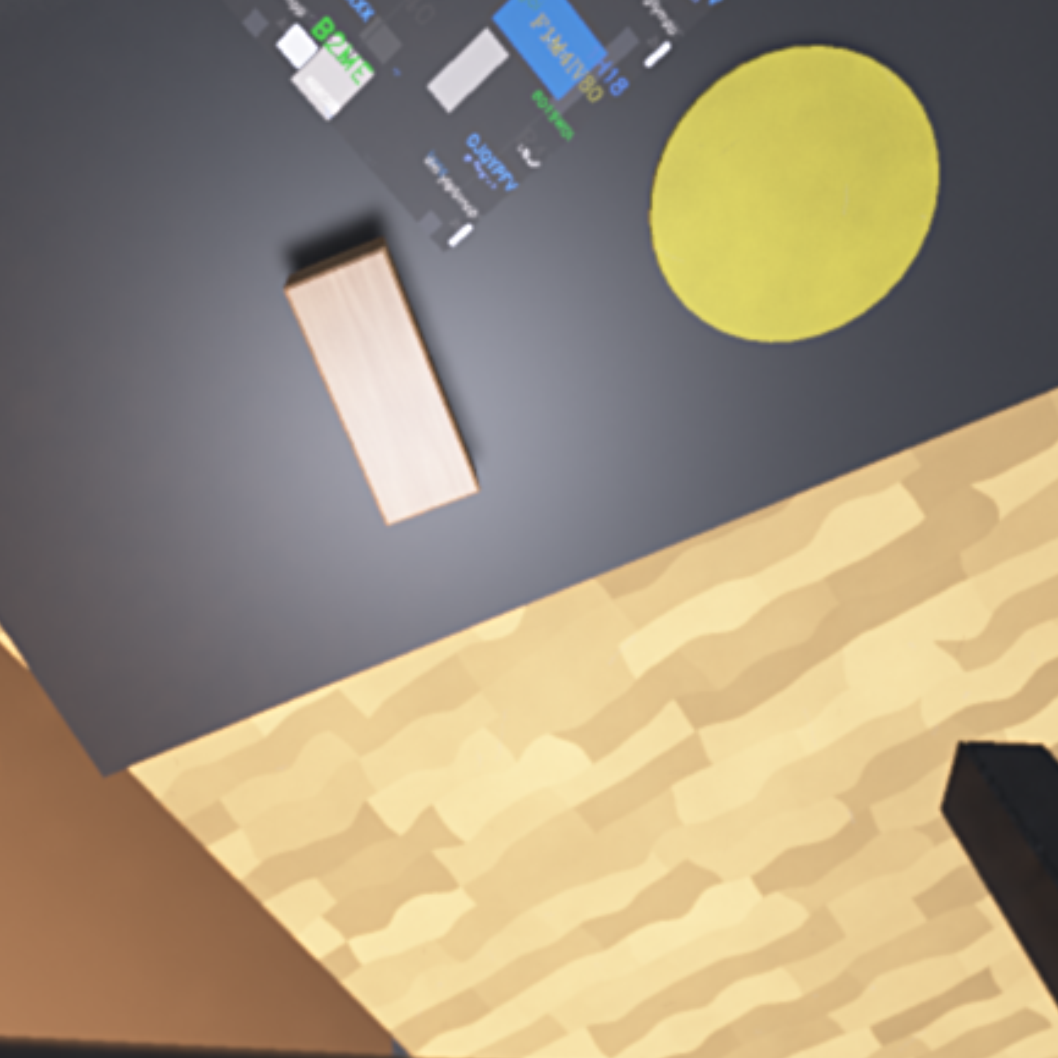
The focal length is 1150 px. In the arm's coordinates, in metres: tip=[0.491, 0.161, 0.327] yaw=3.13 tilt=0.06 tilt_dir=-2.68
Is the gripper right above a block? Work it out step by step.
Block: at (382, 379)
Where the gripper would land: (409, 262)
Gap right in the image ~ -0.009 m
Gap up in the image ~ -0.035 m
Image right, in the arm's axes = (cos(yaw), sin(yaw)) = (cos(3.13), sin(3.13)) = (-1.000, 0.012)
Image up, in the arm's axes = (-sin(yaw), cos(yaw)) = (-0.012, -1.000)
Move = gap right * image right + gap up * image up = -0.009 * (-1.000, 0.012) + (-0.035) * (-0.012, -1.000) = (0.009, 0.035) m
New position = tip + move = (0.491, 0.161) + (0.009, 0.035) = (0.500, 0.196) m
Length of the move = sqrt(0.009**2 + 0.035**2) = 0.036 m
Lined up (within 0.02 m)? 0.036 >= 0.02, so no
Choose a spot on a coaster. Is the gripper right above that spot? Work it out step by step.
Coaster: at (792, 194)
Where the gripper would land: (409, 262)
Gap right in the image ~ 0.130 m
Gap up in the image ~ 0.026 m
Image right, in the arm's axes = (cos(yaw), sin(yaw)) = (cos(3.13), sin(3.13)) = (-1.000, 0.012)
Image up, in the arm's axes = (-sin(yaw), cos(yaw)) = (-0.012, -1.000)
Move = gap right * image right + gap up * image up = 0.130 * (-1.000, 0.012) + 0.026 * (-0.012, -1.000) = (-0.130, -0.024) m
New position = tip + move = (0.491, 0.161) + (-0.130, -0.024) = (0.361, 0.137) m
Length of the move = sqrt((-0.130)**2 + (-0.024)**2) = 0.132 m
Lined up (within 0.02 m)? 0.132 >= 0.02, so no
